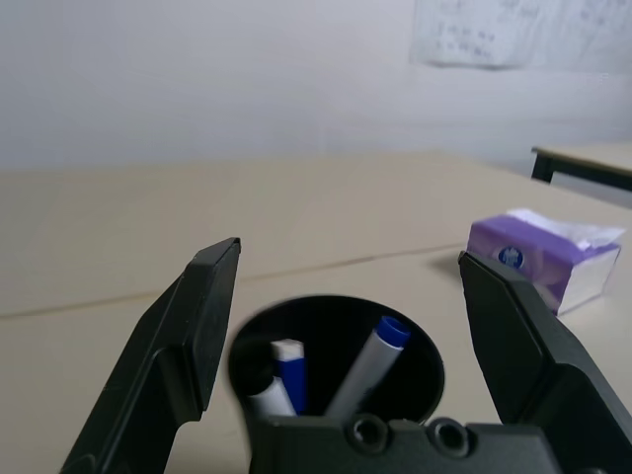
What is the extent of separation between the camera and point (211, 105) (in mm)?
1014

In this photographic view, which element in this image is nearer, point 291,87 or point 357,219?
point 357,219

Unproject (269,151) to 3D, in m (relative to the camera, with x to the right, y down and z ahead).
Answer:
(-0.136, -0.249, 1.129)

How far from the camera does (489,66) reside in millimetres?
1371

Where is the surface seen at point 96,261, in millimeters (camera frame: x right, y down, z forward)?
(-248, 26, 439)

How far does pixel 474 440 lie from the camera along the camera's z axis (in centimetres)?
5.9

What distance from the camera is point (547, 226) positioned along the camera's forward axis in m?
0.420

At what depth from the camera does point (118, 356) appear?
30.3 cm

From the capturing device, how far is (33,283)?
391 mm

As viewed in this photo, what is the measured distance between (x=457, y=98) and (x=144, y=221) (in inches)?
46.83

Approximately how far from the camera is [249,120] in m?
1.072

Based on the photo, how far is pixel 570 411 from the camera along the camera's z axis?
0.076 m

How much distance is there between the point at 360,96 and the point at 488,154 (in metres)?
0.635

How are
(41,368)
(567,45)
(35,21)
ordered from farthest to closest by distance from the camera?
(567,45) > (35,21) > (41,368)

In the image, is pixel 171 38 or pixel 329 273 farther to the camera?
pixel 171 38

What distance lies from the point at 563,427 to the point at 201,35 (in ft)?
3.501

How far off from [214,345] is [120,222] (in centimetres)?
50.7
